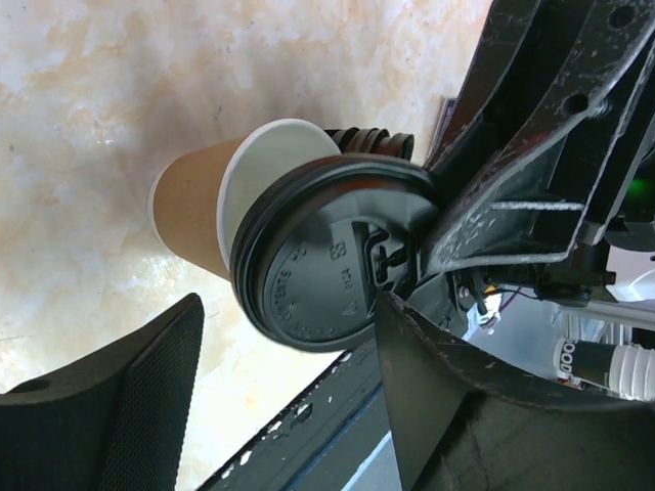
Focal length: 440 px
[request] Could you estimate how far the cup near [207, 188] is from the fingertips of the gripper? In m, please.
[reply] 0.075 m
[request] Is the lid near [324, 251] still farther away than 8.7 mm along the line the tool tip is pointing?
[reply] yes
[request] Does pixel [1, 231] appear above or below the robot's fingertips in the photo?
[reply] above
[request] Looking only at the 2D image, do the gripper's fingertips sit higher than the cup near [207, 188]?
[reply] no
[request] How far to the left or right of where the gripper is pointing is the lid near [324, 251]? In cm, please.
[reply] 1.3 cm to the right
